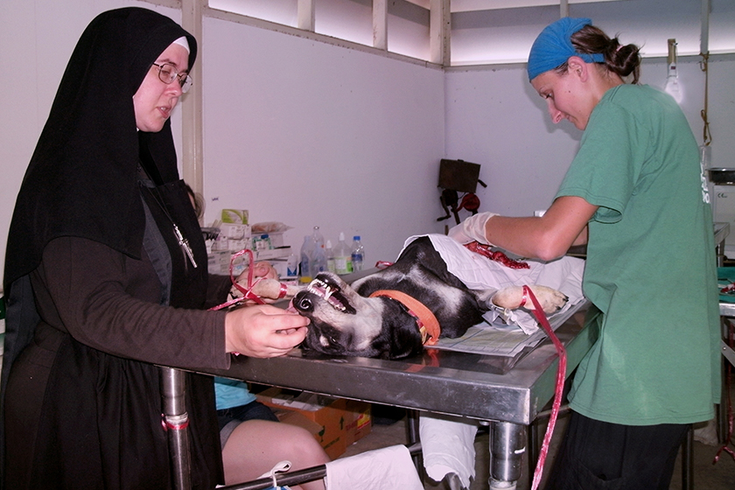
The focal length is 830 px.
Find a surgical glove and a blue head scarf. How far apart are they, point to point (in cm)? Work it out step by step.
Surgical glove: pixel (472, 229), depth ~ 188.1 cm
Blue head scarf: pixel (557, 46), depth ~ 170.8 cm
Offset across the image ~ 40.3 cm
Depth offset = 188.1 - 170.8 = 17.3 cm
Distance = sqrt(offset across the image**2 + depth offset**2) = sqrt(40.3**2 + 17.3**2) = 43.9 cm
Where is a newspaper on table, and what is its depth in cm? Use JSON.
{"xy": [502, 336], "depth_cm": 172.1}
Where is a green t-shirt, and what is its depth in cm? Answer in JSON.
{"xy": [646, 263], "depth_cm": 155.6}
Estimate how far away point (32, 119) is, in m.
2.625
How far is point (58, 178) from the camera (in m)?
1.496
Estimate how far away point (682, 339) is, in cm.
156.1
